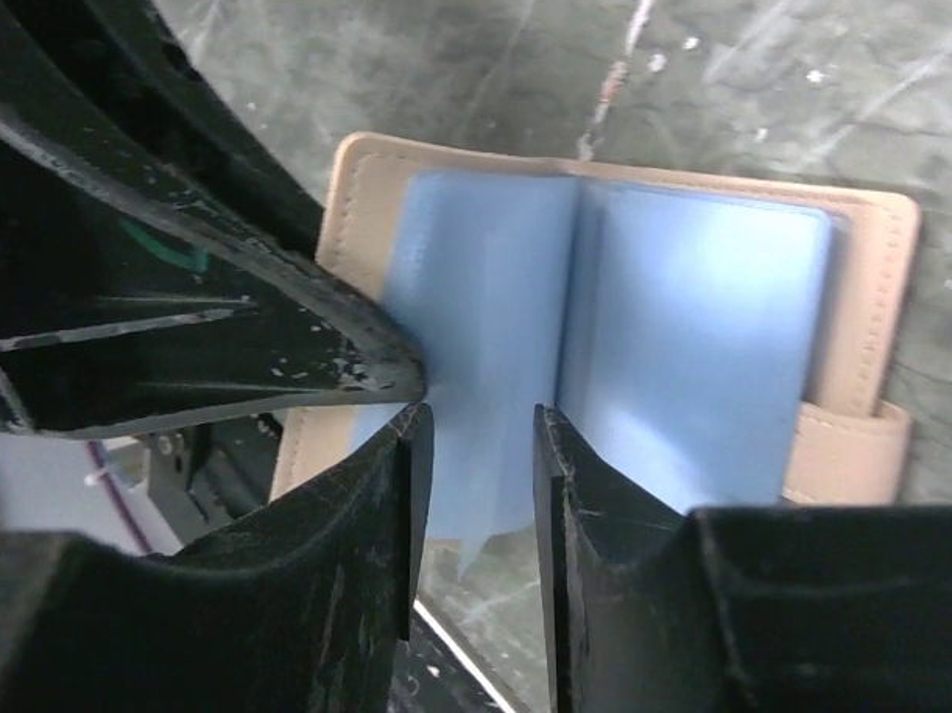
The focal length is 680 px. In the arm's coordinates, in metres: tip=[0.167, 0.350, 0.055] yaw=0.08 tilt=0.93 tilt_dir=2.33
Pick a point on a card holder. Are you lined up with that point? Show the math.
Card holder: at (851, 439)
Where the gripper would land if lowered straight down: (576, 387)
Gap right in the picture ≈ 0.066 m
Gap up in the picture ≈ 0.001 m
Picture right, in the arm's axes = (cos(yaw), sin(yaw)) = (cos(0.08), sin(0.08)) = (0.997, 0.080)
Picture up, in the arm's axes = (-sin(yaw), cos(yaw)) = (-0.080, 0.997)
Move = gap right · picture right + gap up · picture up = 0.066 · (0.997, 0.080) + 0.001 · (-0.080, 0.997) = (0.066, 0.006) m
Target = tip + move = (0.167, 0.350) + (0.066, 0.006) = (0.233, 0.356) m
Length of the move = √(0.066² + 0.006²) = 0.066 m
Lined up (within 0.02 m)? 0.066 ≥ 0.02, so no
